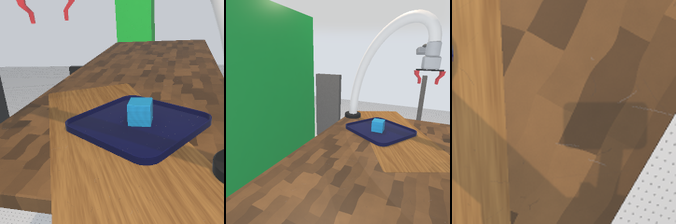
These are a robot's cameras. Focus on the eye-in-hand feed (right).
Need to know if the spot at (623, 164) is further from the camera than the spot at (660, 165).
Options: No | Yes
No
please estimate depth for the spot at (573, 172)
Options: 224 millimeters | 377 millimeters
377 millimeters
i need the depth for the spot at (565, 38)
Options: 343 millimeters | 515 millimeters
343 millimeters
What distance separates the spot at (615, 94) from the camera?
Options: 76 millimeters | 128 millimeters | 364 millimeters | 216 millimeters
364 millimeters
